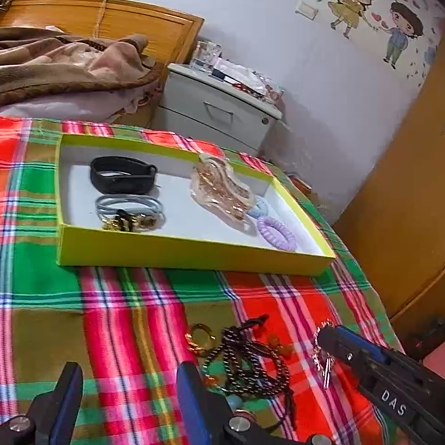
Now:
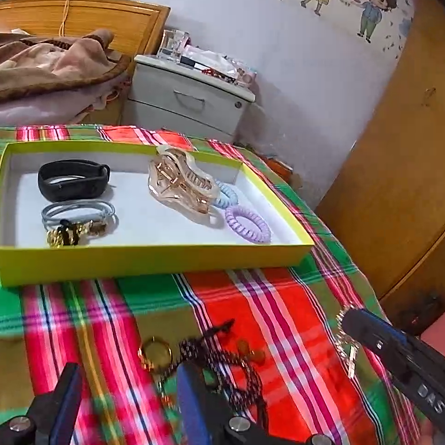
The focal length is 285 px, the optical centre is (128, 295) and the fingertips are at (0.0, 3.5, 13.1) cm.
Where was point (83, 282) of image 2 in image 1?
[135, 268]
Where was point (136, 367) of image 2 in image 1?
[184, 349]
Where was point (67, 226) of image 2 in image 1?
[123, 216]
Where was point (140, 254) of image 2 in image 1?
[192, 248]
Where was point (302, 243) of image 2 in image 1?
[325, 255]
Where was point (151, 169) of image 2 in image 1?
[193, 174]
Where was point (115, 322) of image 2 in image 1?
[166, 306]
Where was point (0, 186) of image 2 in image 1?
[59, 171]
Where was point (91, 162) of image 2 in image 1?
[140, 161]
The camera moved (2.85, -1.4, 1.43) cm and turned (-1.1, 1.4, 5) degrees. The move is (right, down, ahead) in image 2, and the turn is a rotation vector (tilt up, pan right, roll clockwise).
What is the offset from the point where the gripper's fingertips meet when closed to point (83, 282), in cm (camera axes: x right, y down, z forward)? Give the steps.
Match in image 1: (135, 268)
Lens distortion: small
Corrected for the turn = (135, 268) rotated by (1.1, -1.4, -5) degrees = (125, 262)
Disparity in x = 125 − 83 = 42 px
Pixels from centre = 125 − 128 = -3 px
Depth = (focal length × move right − pixels from centre × move ahead) ÷ disparity = (285 × 2.85 − (-3) × 1.43) ÷ 42 = (812.25 − (-4.29)) ÷ 42 = 816.54 ÷ 42 = 19.4 cm
Right of the camera = (x − centre x) × depth ÷ focal length = (83 − 128) × 19.4 ÷ 285 = -3.1 cm
Down from the camera = (y − centre y) × depth ÷ focal length = (282 − 295) × 19.4 ÷ 285 = -0.9 cm
From the fingertips = (right, down, depth) − fingertips = (-3.1, -0.9, 19.4) − (0.0, 3.5, 13.1) = (-3.1, -4.4, 6.3) cm
Would the fingertips close on that exact spot? no
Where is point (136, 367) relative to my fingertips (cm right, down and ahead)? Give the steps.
Match in image 1: (184, 349)
Lens distortion: small
Corrected for the turn = (184, 349) rotated by (1.1, -1.4, -5) degrees = (181, 338)
Disparity in x = 181 − 136 = 45 px
Pixels from centre = 181 − 128 = 53 px
Depth = (focal length × move right − pixels from centre × move ahead) ÷ disparity = (285 × 2.85 − 53 × 1.43) ÷ 45 = (812.25 − 75.79) ÷ 45 = 736.46 ÷ 45 = 16.4 cm
Right of the camera = (x − centre x) × depth ÷ focal length = (136 − 128) × 16.4 ÷ 285 = 0.5 cm
Down from the camera = (y − centre y) × depth ÷ focal length = (367 − 295) × 16.4 ÷ 285 = 4.1 cm
From the fingertips = (right, down, depth) − fingertips = (0.5, 4.1, 16.4) − (0.0, 3.5, 13.1) = (0.5, 0.6, 3.3) cm
Would the fingertips close on that exact spot? no
